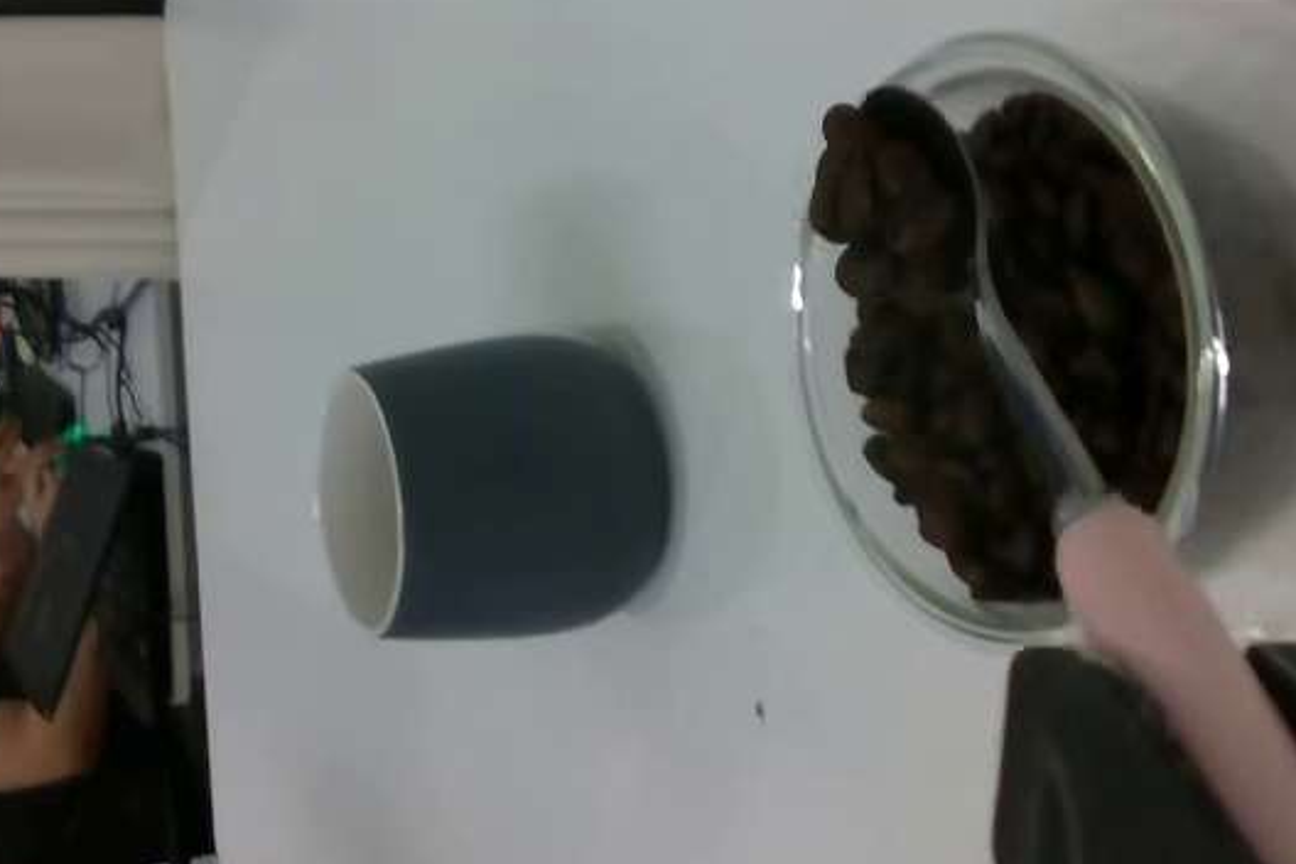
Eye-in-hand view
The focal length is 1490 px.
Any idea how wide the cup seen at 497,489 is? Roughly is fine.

0.11 metres

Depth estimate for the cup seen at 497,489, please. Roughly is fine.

0.42 metres

